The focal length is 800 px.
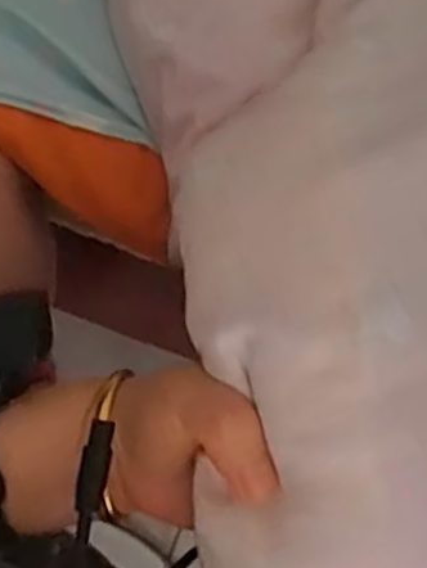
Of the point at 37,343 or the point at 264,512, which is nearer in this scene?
the point at 264,512

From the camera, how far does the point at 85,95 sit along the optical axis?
0.49 m

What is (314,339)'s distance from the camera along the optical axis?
27.5 centimetres

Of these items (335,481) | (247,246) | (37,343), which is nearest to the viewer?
(335,481)

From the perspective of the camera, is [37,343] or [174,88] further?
[174,88]

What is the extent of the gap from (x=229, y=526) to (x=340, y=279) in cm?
9.6

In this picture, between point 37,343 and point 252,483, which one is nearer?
point 252,483

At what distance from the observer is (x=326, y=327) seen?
0.28 meters

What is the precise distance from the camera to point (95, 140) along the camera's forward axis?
19.08 inches

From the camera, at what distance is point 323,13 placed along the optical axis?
0.46 meters

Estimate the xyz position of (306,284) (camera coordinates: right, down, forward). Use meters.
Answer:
(0.033, 0.000, 0.284)

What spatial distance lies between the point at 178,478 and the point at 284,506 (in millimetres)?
62

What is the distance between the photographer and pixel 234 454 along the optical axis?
0.951 ft

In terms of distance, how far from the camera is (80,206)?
512mm

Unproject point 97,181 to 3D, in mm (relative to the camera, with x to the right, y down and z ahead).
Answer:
(-70, -63, 497)

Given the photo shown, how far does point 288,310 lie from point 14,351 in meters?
0.12

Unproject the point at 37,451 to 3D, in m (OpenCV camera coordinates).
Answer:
(-0.071, 0.068, 0.349)

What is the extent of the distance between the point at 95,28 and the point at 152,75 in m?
0.10

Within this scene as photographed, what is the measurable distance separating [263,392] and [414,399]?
53 mm

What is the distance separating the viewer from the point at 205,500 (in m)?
0.31

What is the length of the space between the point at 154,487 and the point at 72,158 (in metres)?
0.23

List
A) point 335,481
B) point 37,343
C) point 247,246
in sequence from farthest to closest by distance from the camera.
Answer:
point 37,343 > point 247,246 > point 335,481

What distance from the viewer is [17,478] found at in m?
0.35
